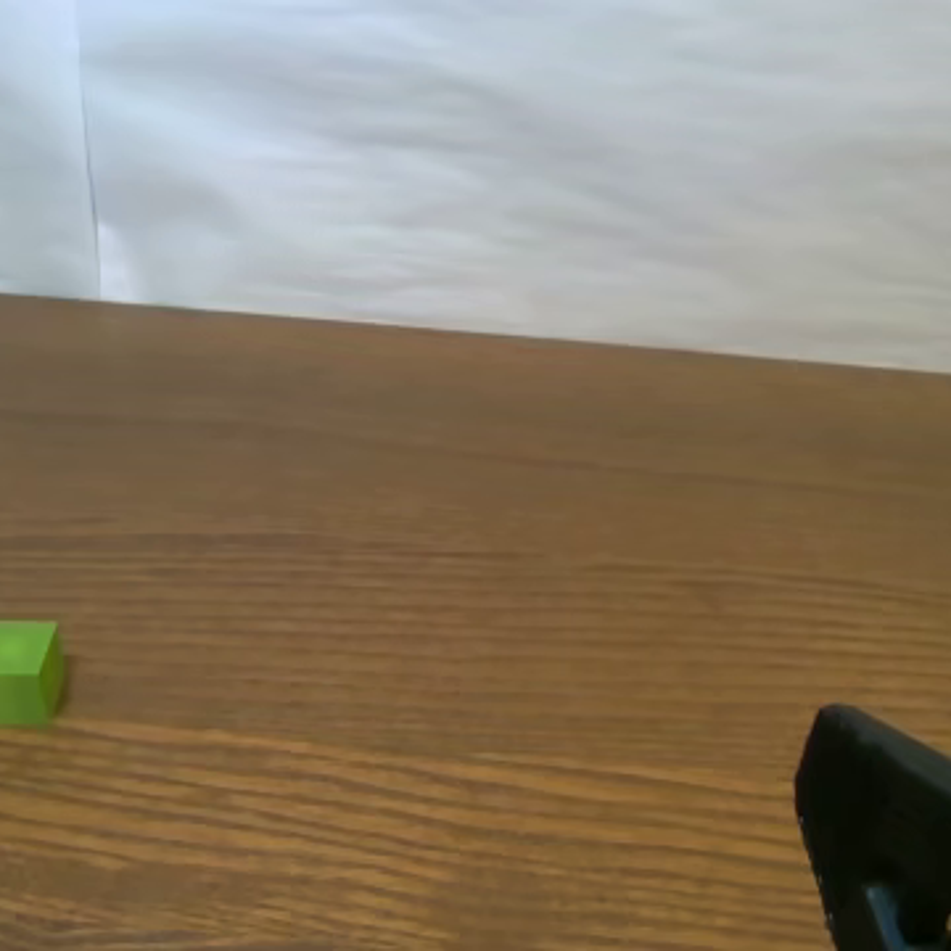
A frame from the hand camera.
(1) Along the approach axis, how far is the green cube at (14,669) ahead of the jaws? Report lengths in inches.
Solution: 6.2
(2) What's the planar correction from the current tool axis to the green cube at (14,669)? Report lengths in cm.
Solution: 12.7 to the left, 12.5 down
